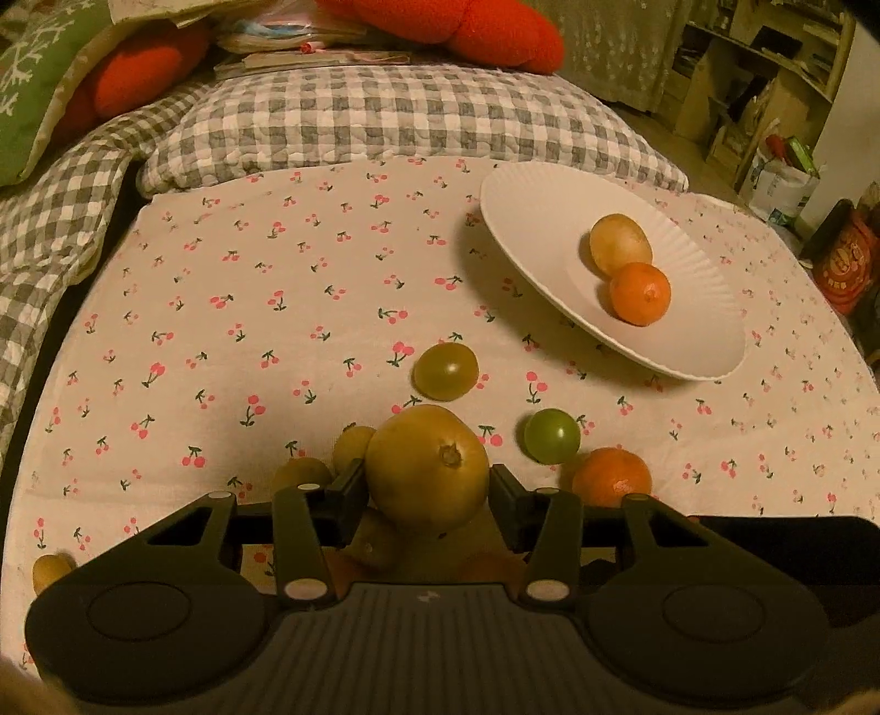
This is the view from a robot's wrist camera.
Input: If a tool sweeps the loose orange tangerine at [611, 476] rightward in the camera image, does the loose orange tangerine at [611, 476] get closer to the olive-green round fruit at [445, 370]?
Output: no
Input: Suppose you skip the loose orange tangerine at [611, 476] except when it is farther from the camera than the pale brown round fruit at [620, 243]. Do you skip the loose orange tangerine at [611, 476]?
Output: yes
Input: If the loose orange tangerine at [611, 476] stays put and the olive-green round fruit at [445, 370] is nudged sideways toward it, is the olive-green round fruit at [445, 370] nudged right or left?
Output: right
Input: Of left or right, which half of the picture lacks the pale brown round fruit at [620, 243]?
Output: left
